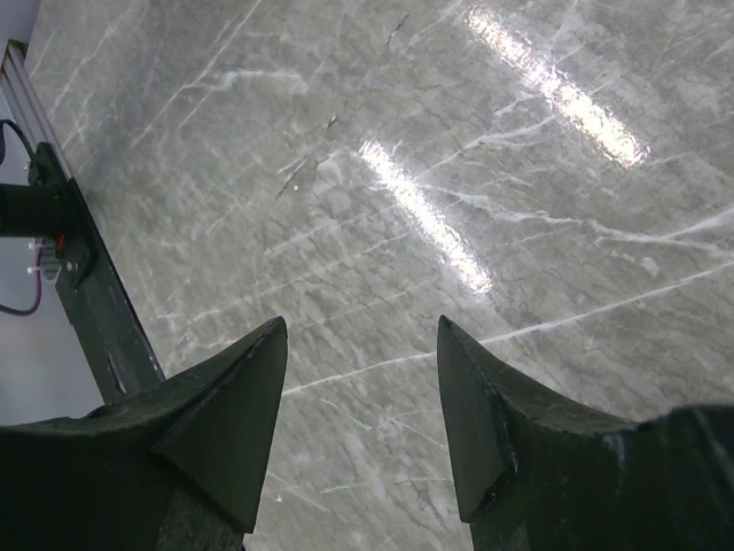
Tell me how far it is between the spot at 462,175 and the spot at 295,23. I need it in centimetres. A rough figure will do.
18 centimetres
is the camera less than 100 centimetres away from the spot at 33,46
Yep
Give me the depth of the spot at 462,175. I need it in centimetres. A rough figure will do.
26 centimetres
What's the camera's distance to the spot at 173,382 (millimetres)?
92 millimetres
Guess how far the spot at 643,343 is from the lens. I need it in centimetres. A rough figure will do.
21 centimetres
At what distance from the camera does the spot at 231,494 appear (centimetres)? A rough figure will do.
9 centimetres
